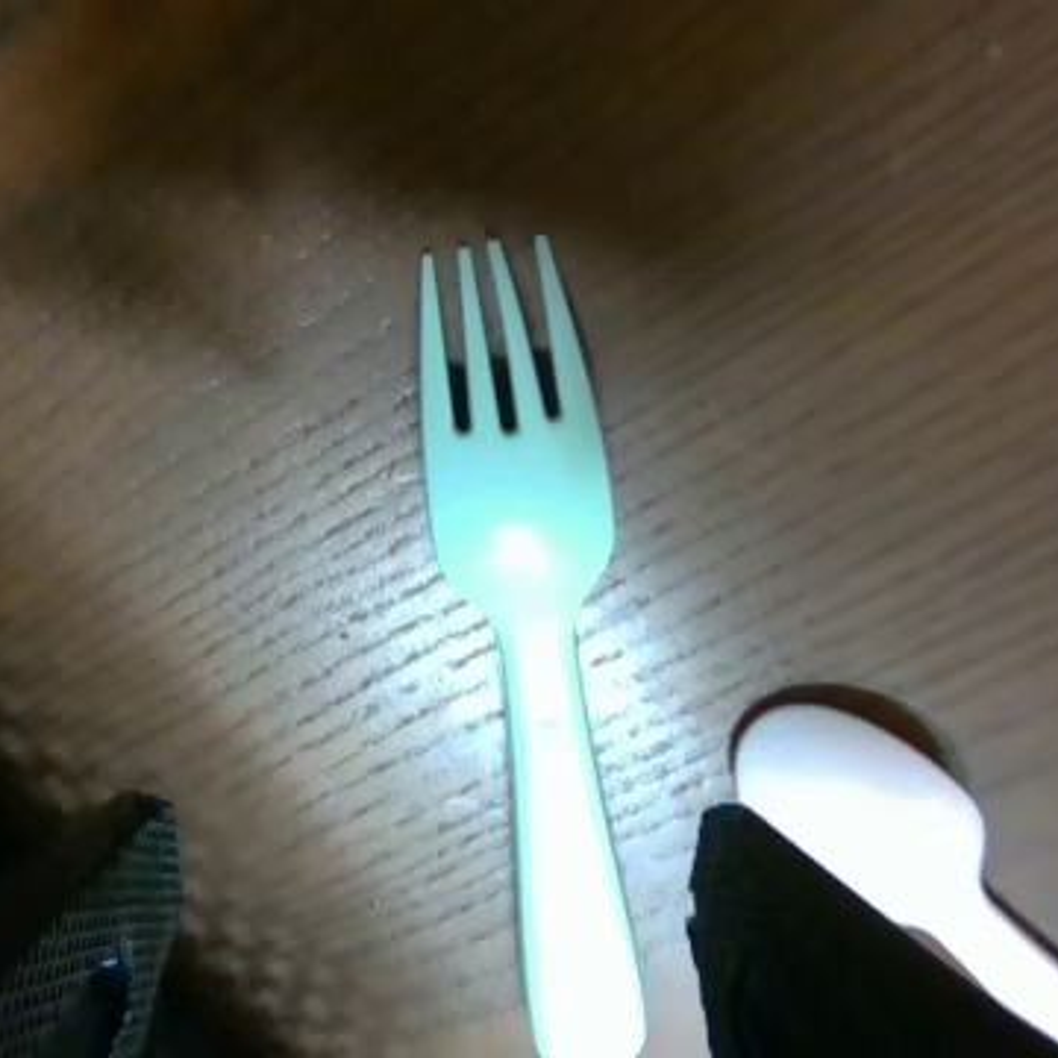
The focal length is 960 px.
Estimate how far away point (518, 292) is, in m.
0.131
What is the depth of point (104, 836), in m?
0.088
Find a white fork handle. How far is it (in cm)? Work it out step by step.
Location: (571, 909)
Opposite edges: (519, 850), (609, 836)
Size in pixels = √((609 − 519)² + (850 − 836)²) = 91 px
Real size ≈ 1.6 cm
Distance from the camera = focal length × real size ÷ size in pixels = 960 × 1.6 ÷ 91 = 16.9 cm
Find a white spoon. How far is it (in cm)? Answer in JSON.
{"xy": [839, 783], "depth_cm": 16.3}
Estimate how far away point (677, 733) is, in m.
0.161
